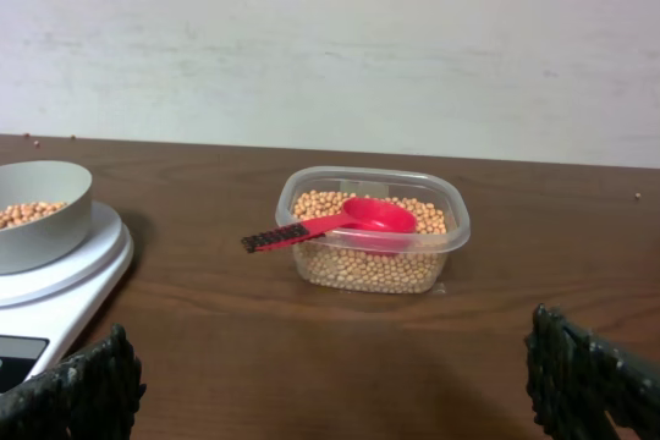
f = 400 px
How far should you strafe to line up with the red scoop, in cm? right by 4.0
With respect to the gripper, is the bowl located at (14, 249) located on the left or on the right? left
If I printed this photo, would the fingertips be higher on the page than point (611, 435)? yes
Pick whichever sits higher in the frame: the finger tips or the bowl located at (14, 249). the bowl located at (14, 249)
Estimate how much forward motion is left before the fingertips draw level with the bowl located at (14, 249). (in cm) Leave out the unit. 17.1
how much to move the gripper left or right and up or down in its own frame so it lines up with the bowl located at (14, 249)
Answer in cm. left by 21.9, then down by 6.5
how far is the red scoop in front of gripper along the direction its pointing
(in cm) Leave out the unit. 23.9
